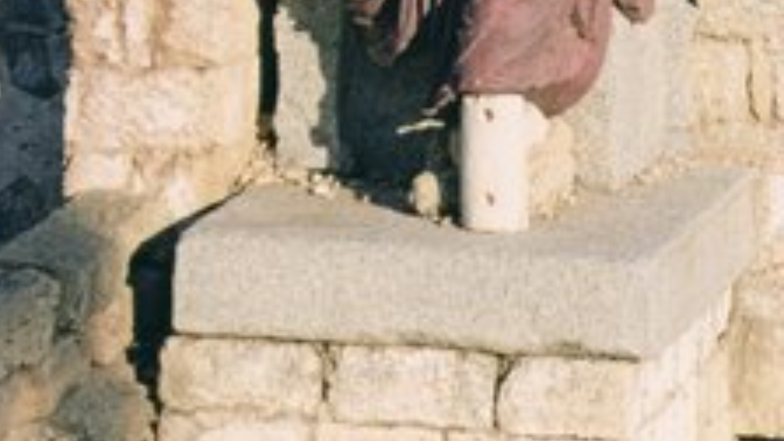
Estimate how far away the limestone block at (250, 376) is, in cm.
813.3
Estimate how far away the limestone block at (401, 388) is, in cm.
800.8
